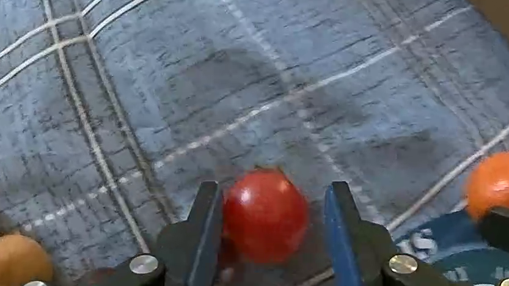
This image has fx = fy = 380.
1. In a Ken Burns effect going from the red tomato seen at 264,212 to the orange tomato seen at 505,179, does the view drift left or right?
Right.
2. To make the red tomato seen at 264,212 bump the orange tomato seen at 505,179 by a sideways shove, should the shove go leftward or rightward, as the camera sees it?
Rightward.
